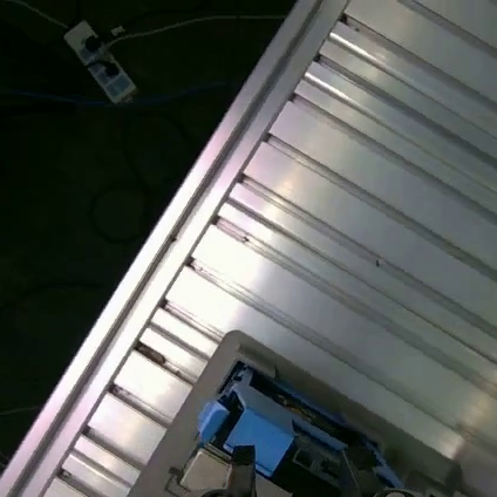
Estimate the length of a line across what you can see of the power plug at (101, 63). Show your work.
True span: about 24.1 cm
Opposite edges: (74, 27), (128, 100)
Span in the image = sqrt((128 - 74)^2 + (100 - 27)^2) = 91 px
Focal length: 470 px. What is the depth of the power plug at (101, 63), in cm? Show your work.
Depth = focal length * true span / span in the image = 470 * 24.1 / 91 = 124.5 cm
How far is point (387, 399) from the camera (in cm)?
37.0
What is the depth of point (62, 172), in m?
1.210
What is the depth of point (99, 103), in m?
1.203
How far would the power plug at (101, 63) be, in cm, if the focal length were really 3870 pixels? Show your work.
Depth = focal length * true span / span in the image = 3870 * 24.1 / 91 = 1024.9 cm
